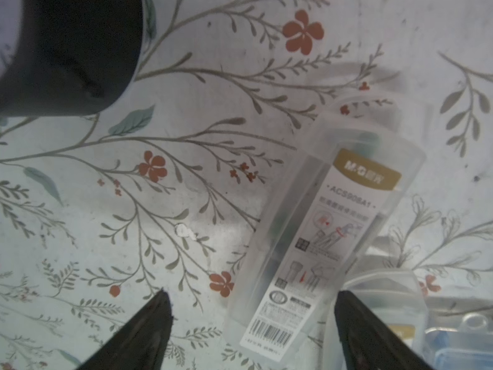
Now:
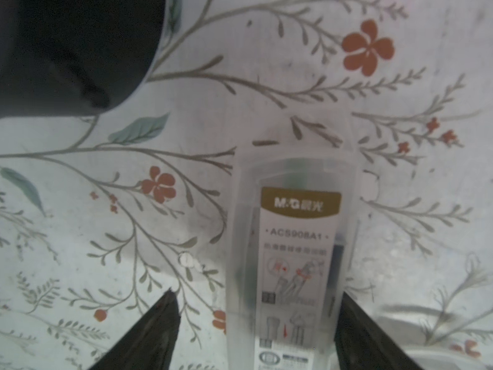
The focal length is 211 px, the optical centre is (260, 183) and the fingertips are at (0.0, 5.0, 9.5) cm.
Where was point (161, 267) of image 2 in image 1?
[161, 239]
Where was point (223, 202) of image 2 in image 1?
[206, 175]
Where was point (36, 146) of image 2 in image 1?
[51, 145]
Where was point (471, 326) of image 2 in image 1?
[428, 262]
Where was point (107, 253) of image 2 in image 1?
[115, 232]
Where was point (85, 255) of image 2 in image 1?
[98, 237]
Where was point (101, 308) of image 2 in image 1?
[115, 284]
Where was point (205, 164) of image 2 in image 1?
[188, 144]
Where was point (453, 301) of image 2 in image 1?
[408, 241]
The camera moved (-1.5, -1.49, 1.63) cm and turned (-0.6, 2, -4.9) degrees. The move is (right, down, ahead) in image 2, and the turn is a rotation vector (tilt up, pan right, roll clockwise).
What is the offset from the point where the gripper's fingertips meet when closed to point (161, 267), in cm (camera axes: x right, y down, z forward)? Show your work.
Same point in image 1: (161, 239)
Lens distortion: small
With the camera's turn undone = (161, 239) rotated by (0.6, -2, 4.9) degrees = (148, 229)
Shift in y = 229 - 267 = -38 px
Pixels from centre = 229 - 183 = 46 px
Depth = (focal length * move down - pixels from centre * move ahead) / shift = (211 * (-1.49) - 46 * 1.63) / (-38) = (-314.39 - 74.98) / (-38) = -389.37 / (-38) = 10.2 cm
Right of the camera ~ -4.8 cm
Down from the camera ~ 3.8 cm
From the fingertips = (right, down, depth) - fingertips = (-4.8, 3.8, 10.2) - (0.0, 5.0, 9.5) = (-4.8, -1.2, 0.7) cm
Is that point where the fingertips would close? maybe
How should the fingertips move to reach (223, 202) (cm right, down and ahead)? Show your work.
Same point in image 1: (206, 175)
Lens distortion: small
With the camera's turn undone = (206, 175) rotated by (0.6, -2, 4.9) degrees = (199, 168)
Shift in y = 168 - 202 = -34 px
Pixels from centre = 168 - 183 = -15 px
Depth = (focal length * move down - pixels from centre * move ahead) / shift = (211 * (-1.49) - (-15) * 1.63) / (-34) = (-314.39 - (-24.45)) / (-34) = -289.94 / (-34) = 8.5 cm
Right of the camera = (x - centre x) * depth / focal length = (223 - 260) * 8.5 / 211 = -1.5 cm
Down from the camera = (y - centre y) * depth / focal length = (202 - 183) * 8.5 / 211 = 0.8 cm
From the fingertips = (right, down, depth) - fingertips = (-1.5, 0.8, 8.5) - (0.0, 5.0, 9.5) = (-1.5, -4.2, -1.0) cm
Is that point where the fingertips would close? no
